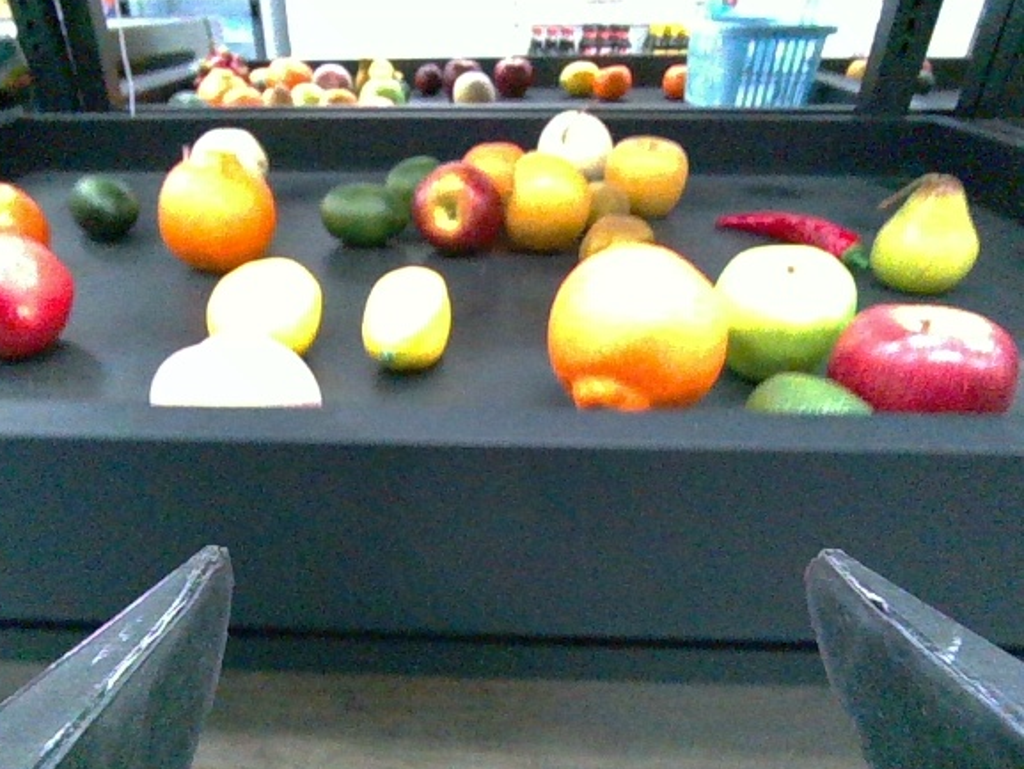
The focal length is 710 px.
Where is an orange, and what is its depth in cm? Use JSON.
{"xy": [639, 320], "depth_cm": 34.0}
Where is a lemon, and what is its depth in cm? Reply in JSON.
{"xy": [268, 297], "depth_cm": 44.8}
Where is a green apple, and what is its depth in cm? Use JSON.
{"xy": [788, 297], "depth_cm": 39.1}
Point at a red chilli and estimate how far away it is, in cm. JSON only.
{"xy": [804, 229], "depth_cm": 63.3}
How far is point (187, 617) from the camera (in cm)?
8.3
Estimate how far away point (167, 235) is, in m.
0.592
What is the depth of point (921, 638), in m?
0.078
